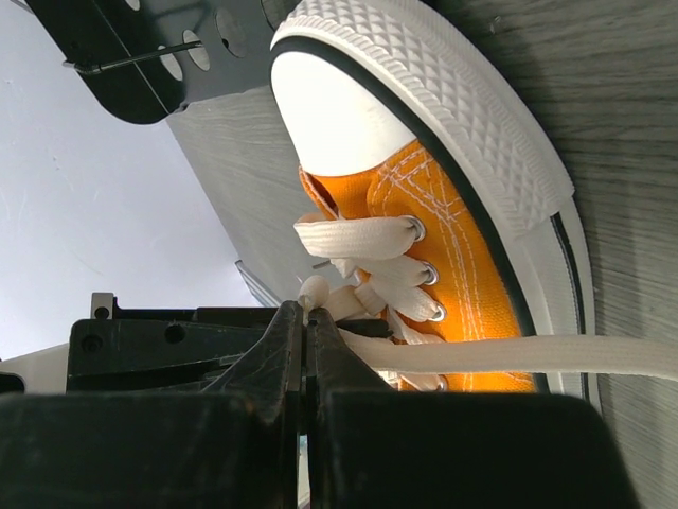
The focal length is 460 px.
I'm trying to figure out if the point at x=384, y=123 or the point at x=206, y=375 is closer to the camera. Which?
the point at x=384, y=123
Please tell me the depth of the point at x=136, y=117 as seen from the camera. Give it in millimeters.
320 mm
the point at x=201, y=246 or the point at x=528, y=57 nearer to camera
the point at x=528, y=57
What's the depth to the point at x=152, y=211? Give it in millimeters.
759 mm
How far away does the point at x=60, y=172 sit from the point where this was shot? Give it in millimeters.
676 mm
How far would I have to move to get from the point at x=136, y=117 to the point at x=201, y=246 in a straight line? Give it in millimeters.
520 mm
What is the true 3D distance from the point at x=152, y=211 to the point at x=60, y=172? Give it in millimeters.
147 mm
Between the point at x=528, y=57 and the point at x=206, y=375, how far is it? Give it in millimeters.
154 mm
